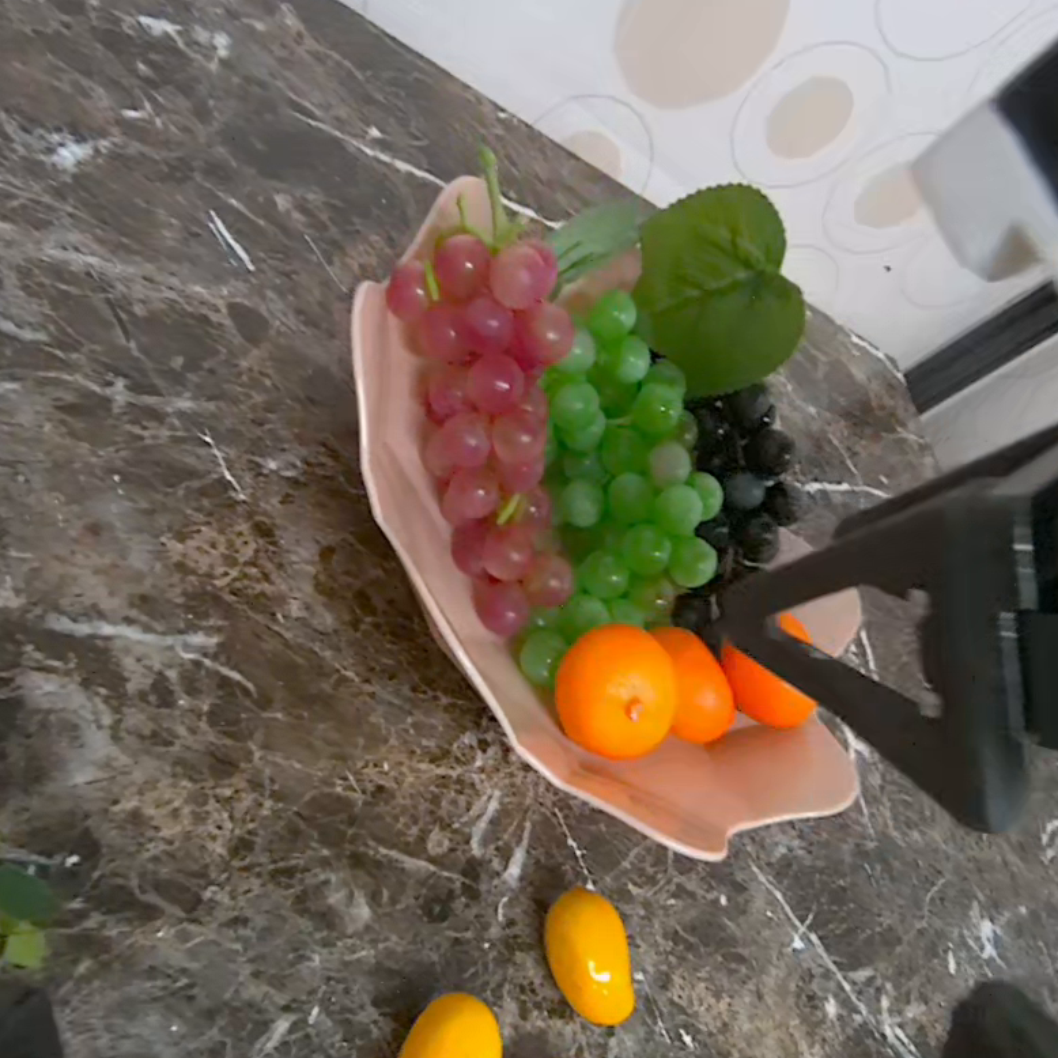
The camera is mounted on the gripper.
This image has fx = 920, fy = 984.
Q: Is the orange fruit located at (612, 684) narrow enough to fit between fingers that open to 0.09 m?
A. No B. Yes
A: B
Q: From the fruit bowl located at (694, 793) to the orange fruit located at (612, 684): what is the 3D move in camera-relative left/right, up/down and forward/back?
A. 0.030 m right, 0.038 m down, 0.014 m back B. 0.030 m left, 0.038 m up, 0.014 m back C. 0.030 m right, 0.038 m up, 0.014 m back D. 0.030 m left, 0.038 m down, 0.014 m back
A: B
